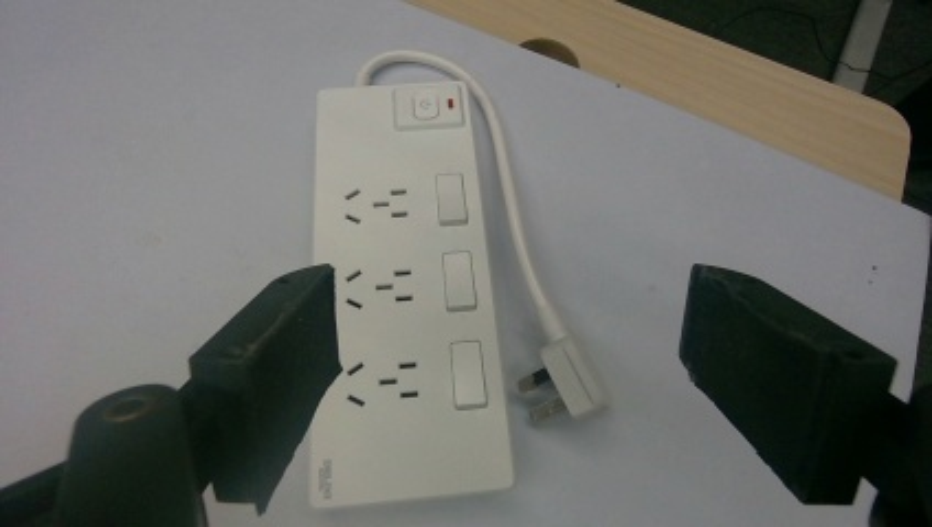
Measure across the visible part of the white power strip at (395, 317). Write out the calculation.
Physical span ~ 20.9 cm
Edges: (372, 85), (413, 496)
Span in the image = sqrt((413 - 372)**2 + (496 - 85)**2) = 413 px
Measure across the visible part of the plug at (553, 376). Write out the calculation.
Physical span ~ 3.1 cm
Edges: (541, 350), (574, 417)
Span in the image = sqrt((574 - 541)**2 + (417 - 350)**2) = 75 px
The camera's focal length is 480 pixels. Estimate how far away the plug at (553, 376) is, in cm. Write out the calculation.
Distance from the camera = focal length * physical span / span in the image = 480 * 3.1 / 75 = 19.8 cm
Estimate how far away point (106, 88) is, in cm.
29.0
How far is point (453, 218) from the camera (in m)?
0.238
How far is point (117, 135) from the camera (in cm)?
27.9
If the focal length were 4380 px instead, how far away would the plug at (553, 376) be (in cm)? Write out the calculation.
Distance from the camera = focal length * physical span / span in the image = 4380 * 3.1 / 75 = 181.0 cm
